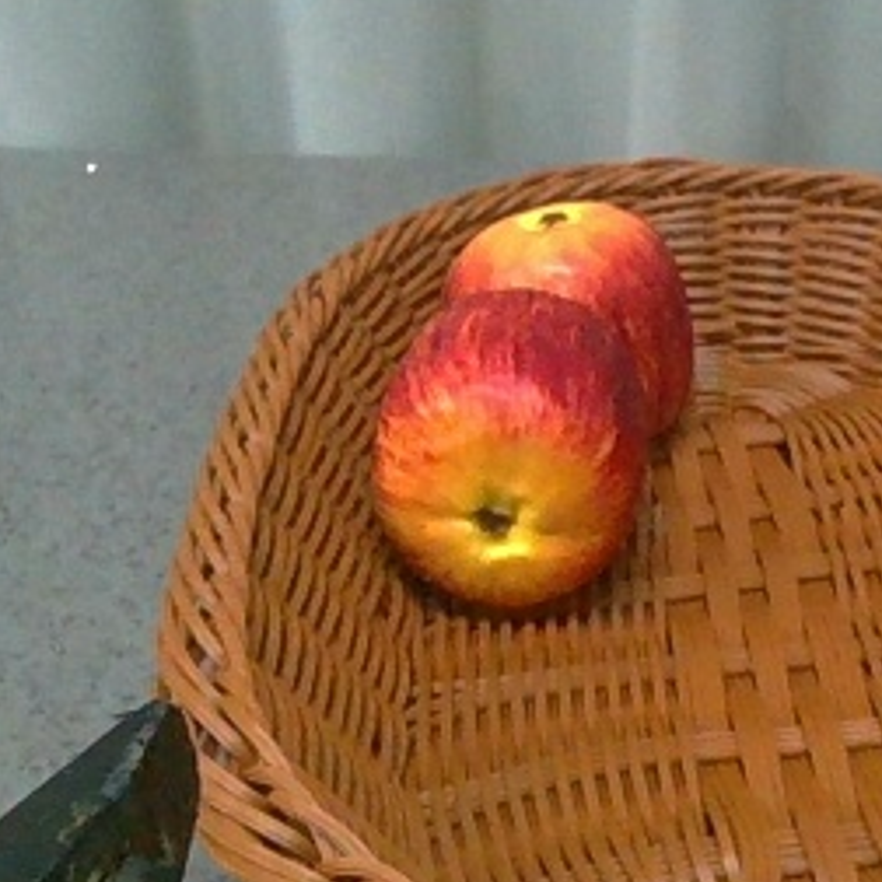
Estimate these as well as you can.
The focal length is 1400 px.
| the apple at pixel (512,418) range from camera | 31 cm. |
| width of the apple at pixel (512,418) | 6 cm. |
